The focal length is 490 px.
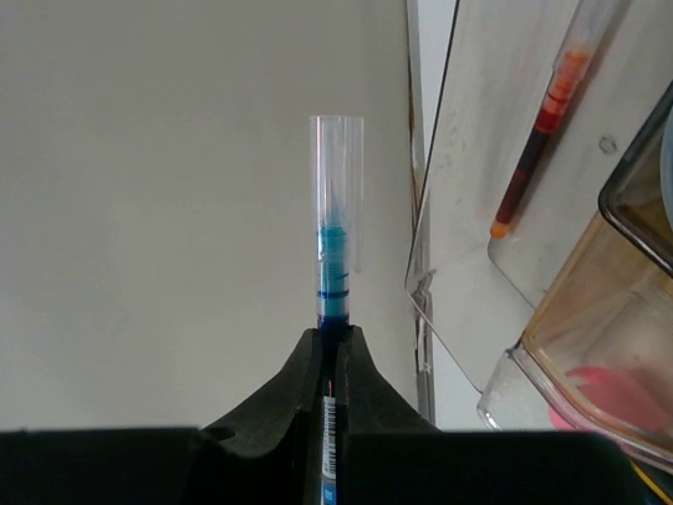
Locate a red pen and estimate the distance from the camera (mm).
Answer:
(538, 132), 215 mm

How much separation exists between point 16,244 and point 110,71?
0.11 m

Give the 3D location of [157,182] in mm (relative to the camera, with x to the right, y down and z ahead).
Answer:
(-109, -43, 305)

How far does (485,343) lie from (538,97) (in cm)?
19.1

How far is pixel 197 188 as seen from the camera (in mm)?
316

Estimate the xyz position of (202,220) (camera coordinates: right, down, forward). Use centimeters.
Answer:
(-8.9, -2.1, 32.9)

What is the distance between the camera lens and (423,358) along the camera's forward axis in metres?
0.49

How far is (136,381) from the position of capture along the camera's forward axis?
0.37m

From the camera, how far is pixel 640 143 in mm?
109

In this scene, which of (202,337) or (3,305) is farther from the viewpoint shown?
(202,337)

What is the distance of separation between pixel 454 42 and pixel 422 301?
23.6cm

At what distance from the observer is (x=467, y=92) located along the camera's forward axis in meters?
0.26

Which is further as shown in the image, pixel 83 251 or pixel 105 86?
pixel 83 251

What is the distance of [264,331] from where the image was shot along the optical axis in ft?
1.31

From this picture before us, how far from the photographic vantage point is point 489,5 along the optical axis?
0.22m

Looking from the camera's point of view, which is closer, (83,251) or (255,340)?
(83,251)

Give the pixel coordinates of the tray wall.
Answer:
[453, 158]

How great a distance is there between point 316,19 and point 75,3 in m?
0.13

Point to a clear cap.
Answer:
(336, 258)

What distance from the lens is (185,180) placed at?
312 millimetres
